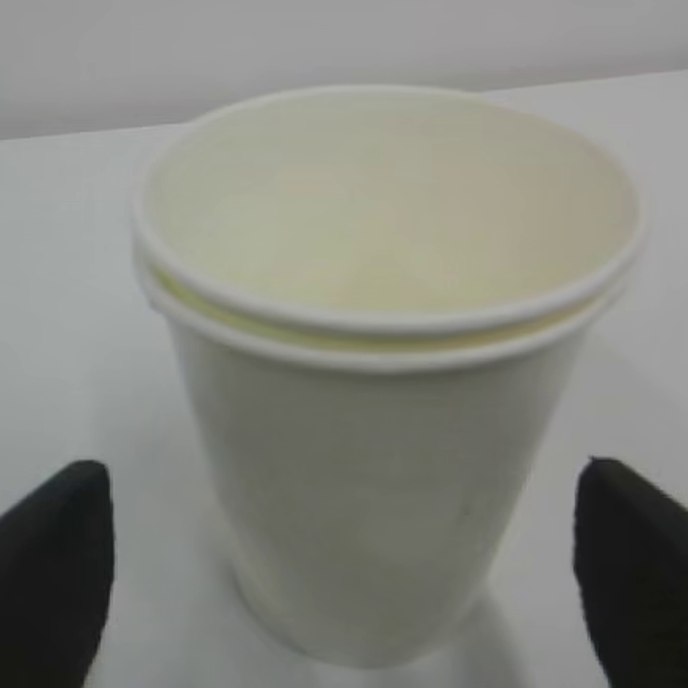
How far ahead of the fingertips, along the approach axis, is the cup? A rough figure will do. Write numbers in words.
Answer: forty-four millimetres
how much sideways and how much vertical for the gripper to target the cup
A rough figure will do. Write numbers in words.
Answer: right: seven millimetres, up: twenty-seven millimetres
